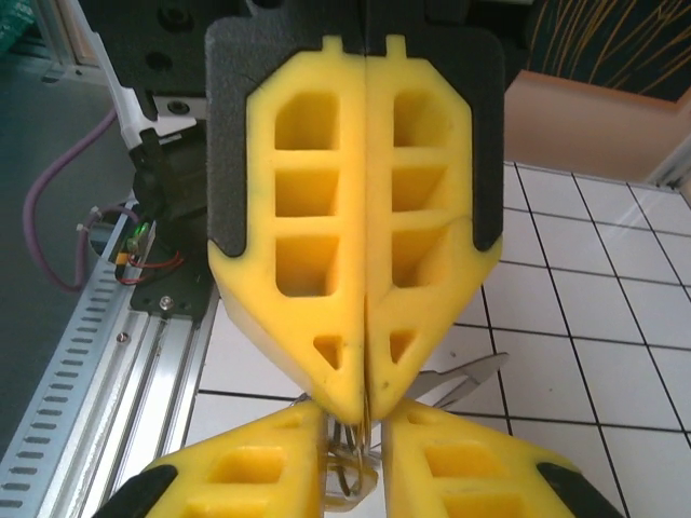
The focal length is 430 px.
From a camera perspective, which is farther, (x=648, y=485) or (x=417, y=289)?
(x=648, y=485)

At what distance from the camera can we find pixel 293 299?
0.226 ft

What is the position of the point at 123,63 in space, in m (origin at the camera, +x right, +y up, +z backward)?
(-0.050, 0.045, -0.095)

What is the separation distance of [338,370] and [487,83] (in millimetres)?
57

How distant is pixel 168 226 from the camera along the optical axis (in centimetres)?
37.9

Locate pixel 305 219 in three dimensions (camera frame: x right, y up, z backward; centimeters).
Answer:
(-0.6, 0.7, -6.9)

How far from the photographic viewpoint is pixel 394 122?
0.255ft

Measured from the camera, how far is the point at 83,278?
0.42 meters

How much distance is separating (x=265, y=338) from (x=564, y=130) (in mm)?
771

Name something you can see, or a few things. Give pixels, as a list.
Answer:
- keyring (353, 475)

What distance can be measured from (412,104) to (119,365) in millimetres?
393

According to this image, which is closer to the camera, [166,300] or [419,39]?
[419,39]

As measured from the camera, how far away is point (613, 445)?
0.42 m

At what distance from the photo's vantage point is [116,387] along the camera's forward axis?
370 millimetres

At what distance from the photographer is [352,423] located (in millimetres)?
74

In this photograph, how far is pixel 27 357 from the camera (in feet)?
1.22

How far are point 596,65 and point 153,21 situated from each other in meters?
0.72
